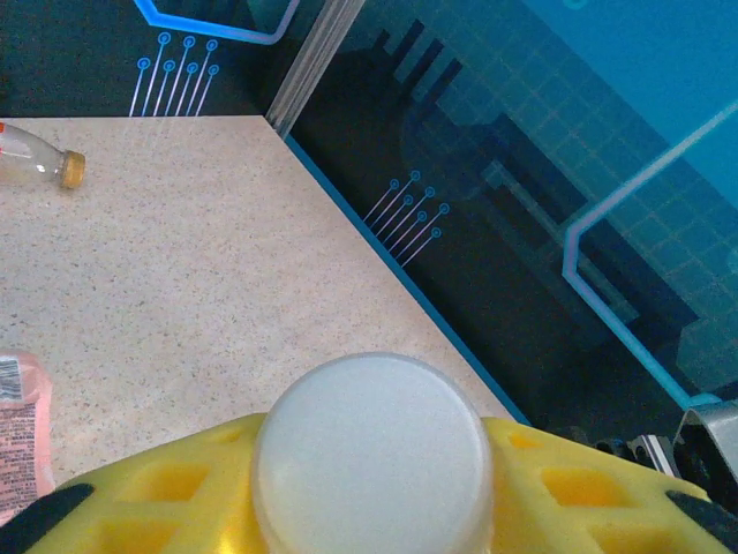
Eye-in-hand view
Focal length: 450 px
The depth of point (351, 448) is 0.070m.
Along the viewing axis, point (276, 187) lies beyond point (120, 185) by 0.174m.
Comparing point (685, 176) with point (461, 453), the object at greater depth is point (685, 176).
